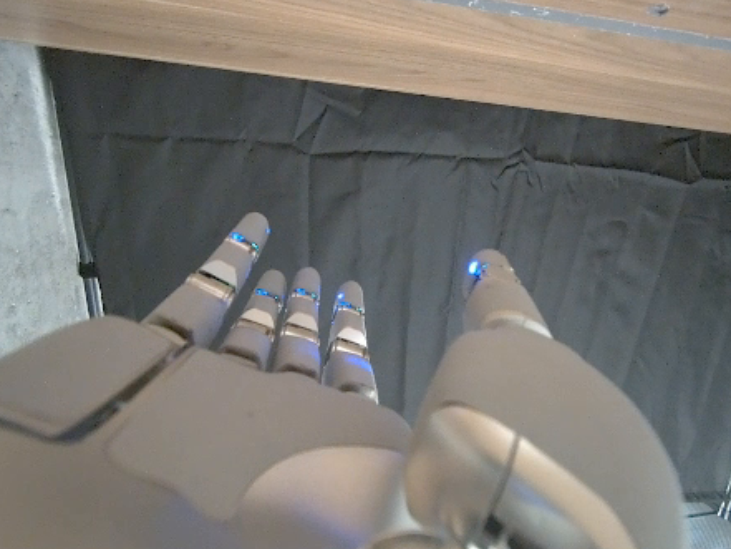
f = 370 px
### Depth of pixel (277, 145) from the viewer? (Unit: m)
Somewhere near 0.622 m.

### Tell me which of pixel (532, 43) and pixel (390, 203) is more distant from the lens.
The more distant is pixel (390, 203).

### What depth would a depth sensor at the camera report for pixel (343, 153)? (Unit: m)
Around 0.642 m.

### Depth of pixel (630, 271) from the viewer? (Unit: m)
It's about 0.796 m away.

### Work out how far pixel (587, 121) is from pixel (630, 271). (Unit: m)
Straight line: 0.320 m.

